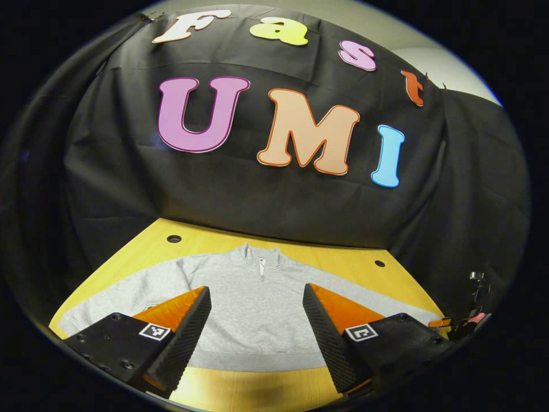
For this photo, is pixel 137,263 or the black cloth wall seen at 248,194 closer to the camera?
pixel 137,263
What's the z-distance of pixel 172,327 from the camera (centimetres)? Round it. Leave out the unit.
7
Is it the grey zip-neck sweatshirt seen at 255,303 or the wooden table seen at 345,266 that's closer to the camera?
grey zip-neck sweatshirt
